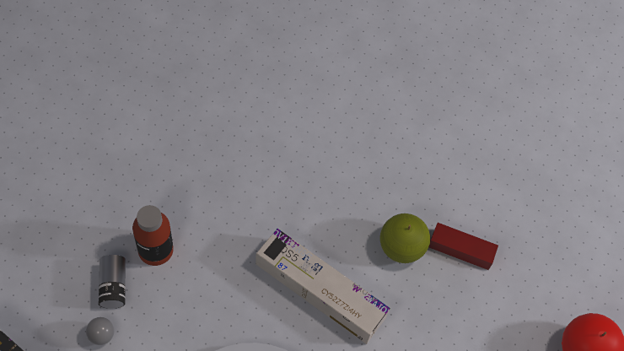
In this image, the depth of the battery near (112,281) is roughly 120 cm.
Measured point to point, the battery near (112,281) and the block near (463,245) are 46 cm apart.
The distance from the box near (321,285) to the ball near (99,331) is 28 cm.
Between the surface at (165,234) and the surface at (517,313), the distance is 47 cm.
A straight line from the surface at (263,113) to the surface at (321,293) would be 30 cm long.
